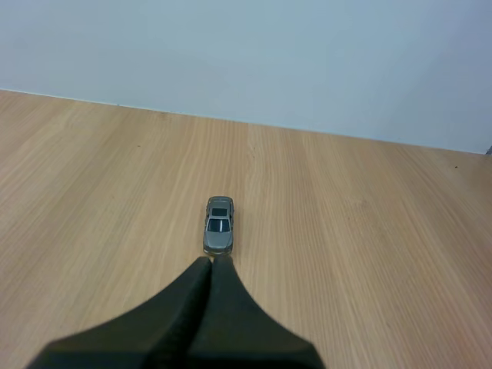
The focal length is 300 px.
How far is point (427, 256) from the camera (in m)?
0.298
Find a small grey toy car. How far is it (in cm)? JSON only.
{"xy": [219, 218], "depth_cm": 26.9}
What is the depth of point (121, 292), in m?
0.224
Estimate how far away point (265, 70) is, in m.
0.417
